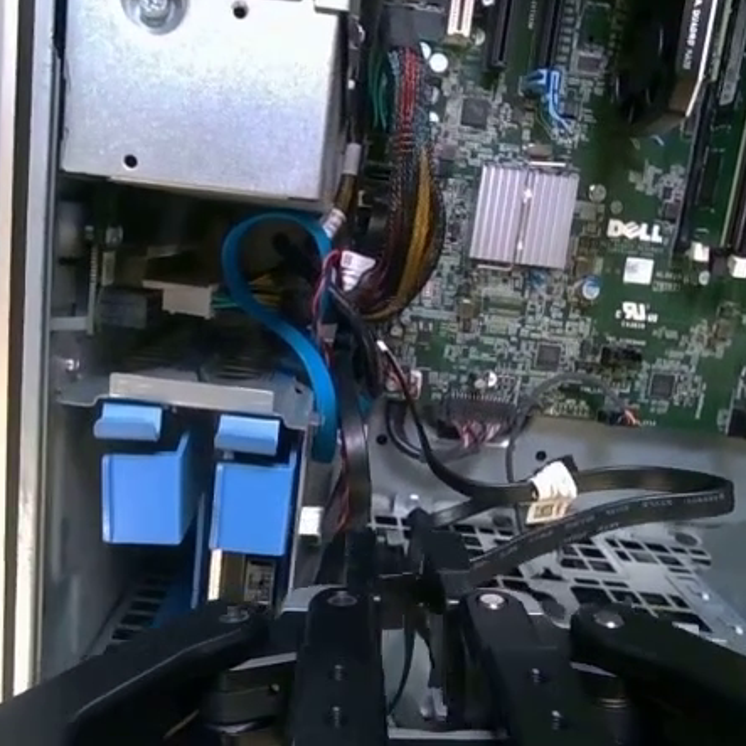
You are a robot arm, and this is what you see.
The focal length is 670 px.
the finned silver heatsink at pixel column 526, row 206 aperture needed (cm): 4.2
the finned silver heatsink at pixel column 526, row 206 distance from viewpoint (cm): 29.3
